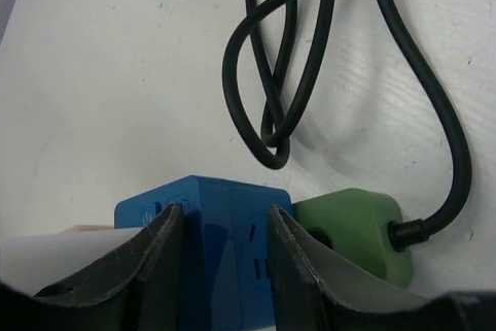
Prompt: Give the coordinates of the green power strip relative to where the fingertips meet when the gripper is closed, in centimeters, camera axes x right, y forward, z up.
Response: (5.3, 2.4, -0.5)

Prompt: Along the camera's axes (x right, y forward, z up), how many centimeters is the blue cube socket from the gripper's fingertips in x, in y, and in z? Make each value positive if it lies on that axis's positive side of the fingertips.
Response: (0.0, -0.5, -2.3)

